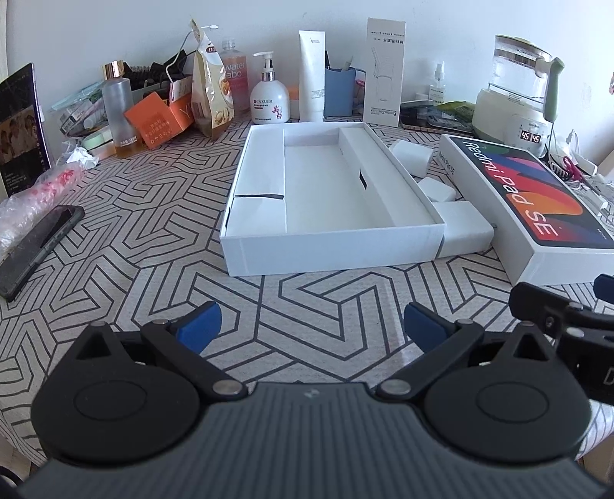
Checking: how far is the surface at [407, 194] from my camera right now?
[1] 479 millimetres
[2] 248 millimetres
2
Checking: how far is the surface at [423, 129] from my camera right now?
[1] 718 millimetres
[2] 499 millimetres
2
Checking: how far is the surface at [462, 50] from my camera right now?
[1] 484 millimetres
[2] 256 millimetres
1
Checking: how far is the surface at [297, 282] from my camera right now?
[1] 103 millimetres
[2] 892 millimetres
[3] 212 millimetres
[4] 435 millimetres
3
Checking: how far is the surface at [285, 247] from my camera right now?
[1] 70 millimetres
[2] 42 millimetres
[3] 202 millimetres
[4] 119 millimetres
3
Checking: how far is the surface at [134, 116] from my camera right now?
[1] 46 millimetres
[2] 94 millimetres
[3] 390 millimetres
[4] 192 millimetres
3
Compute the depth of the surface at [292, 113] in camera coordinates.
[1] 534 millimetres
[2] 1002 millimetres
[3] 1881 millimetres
1
